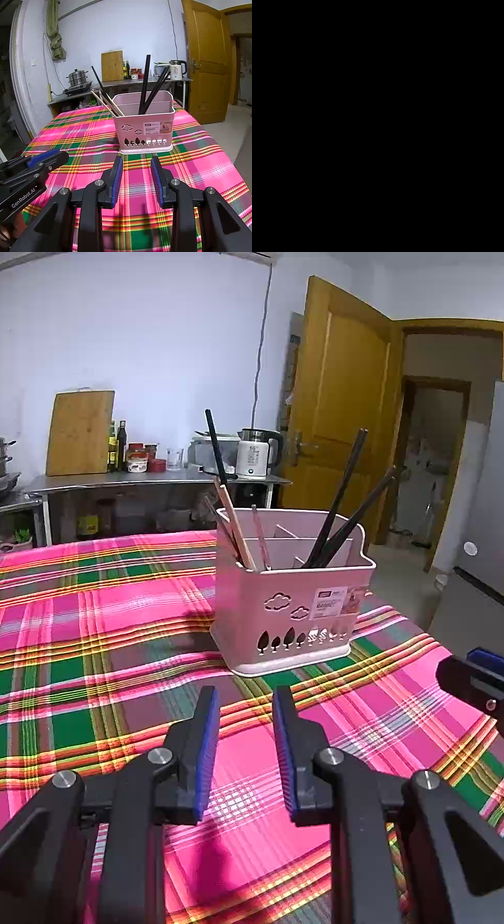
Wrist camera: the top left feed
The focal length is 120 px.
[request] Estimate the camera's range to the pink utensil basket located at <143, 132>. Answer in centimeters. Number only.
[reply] 28.5
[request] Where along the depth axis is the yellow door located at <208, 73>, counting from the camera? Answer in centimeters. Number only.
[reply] 123.2
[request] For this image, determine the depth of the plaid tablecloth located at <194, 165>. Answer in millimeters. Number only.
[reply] 240
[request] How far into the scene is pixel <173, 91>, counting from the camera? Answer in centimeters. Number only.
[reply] 163.7
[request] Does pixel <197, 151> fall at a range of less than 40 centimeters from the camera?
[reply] yes
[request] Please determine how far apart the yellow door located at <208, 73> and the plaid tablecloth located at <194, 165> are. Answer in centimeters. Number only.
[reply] 160.3
